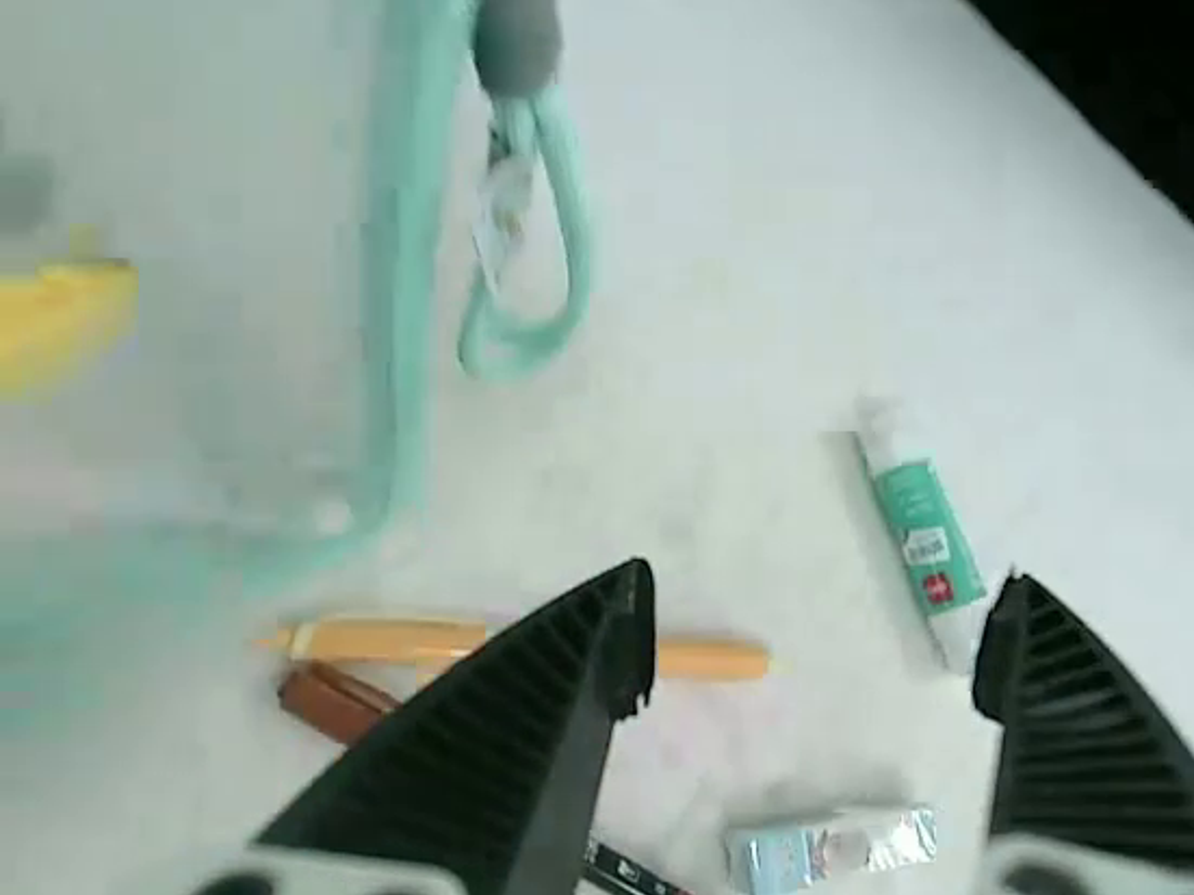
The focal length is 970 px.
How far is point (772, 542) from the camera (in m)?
0.31
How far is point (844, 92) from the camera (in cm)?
38.6
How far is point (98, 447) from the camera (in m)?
0.27
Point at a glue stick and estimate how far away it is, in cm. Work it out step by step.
Pixel: (945, 584)
Edges: (898, 543), (957, 520)
Size in pixels = sqrt((957 - 898)^2 + (543 - 520)^2) = 63 px
True size: about 2.1 cm
Distance from the camera = focal length * true size / size in pixels = 970 * 2.1 / 63 = 32.3 cm
